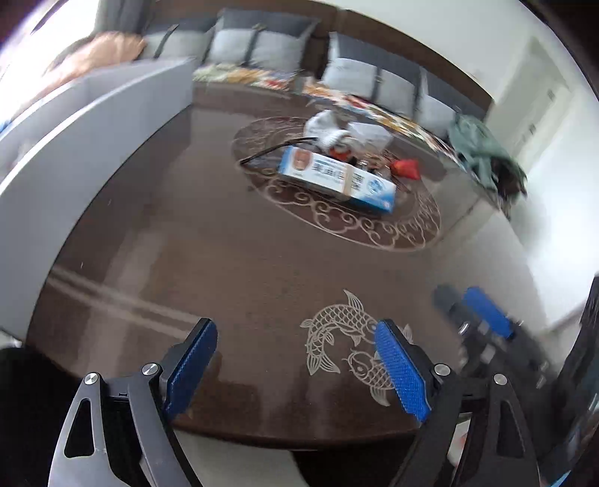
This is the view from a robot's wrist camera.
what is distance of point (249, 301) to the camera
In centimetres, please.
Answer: 17.4 centimetres.
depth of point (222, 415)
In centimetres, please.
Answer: 12.2 centimetres.
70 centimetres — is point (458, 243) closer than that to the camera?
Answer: Yes.
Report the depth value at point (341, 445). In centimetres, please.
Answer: 12.7 centimetres.
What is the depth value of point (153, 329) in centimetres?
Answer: 14.0 centimetres.
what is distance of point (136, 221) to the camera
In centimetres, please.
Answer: 18.4 centimetres.
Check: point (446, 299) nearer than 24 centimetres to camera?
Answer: Yes.
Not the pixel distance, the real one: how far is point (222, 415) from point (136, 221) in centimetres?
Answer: 18.5 centimetres.
